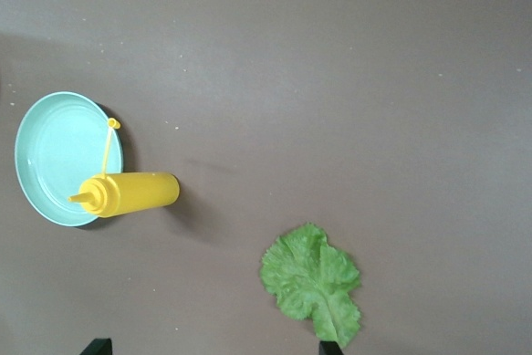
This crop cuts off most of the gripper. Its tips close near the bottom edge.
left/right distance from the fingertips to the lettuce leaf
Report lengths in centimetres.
right: 10.1 cm
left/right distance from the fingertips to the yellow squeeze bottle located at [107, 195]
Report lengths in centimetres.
left: 12.6 cm
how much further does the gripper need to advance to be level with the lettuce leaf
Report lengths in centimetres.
27.7 cm
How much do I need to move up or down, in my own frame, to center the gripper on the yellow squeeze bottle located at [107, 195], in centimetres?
up: 6.2 cm
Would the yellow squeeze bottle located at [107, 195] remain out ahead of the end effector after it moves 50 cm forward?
no
